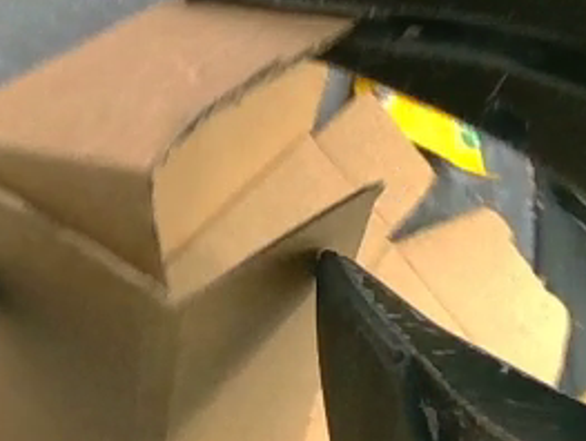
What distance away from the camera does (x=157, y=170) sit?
4.72 inches

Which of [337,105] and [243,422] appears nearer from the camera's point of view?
[243,422]

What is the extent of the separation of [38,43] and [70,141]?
0.504 feet

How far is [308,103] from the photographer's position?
0.328m

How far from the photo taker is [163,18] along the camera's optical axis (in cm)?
17.8

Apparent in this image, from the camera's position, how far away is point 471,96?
158mm

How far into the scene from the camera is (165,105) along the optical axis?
0.137 m

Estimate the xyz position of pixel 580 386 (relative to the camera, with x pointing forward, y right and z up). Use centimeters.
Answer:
(37.0, 11.2, -6.5)

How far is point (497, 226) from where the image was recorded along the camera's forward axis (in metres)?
0.384

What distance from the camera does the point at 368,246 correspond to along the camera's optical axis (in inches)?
12.82

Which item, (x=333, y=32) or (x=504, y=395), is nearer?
(x=504, y=395)

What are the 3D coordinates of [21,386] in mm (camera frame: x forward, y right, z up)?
(157, -50, -31)

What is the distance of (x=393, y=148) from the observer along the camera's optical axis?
13.97 inches

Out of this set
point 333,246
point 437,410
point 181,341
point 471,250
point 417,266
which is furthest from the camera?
point 471,250

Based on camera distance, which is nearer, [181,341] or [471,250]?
[181,341]

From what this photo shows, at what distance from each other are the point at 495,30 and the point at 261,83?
40mm

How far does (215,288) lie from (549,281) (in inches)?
11.39

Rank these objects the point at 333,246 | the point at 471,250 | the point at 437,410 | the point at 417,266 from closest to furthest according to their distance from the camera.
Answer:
the point at 437,410
the point at 333,246
the point at 417,266
the point at 471,250

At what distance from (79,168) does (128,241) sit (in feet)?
0.042

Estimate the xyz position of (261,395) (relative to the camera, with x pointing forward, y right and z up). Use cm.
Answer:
(17.4, -0.7, -3.4)

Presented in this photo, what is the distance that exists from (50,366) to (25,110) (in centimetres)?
4.4

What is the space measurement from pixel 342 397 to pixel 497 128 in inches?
2.25

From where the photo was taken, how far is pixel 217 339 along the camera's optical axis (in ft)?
0.464
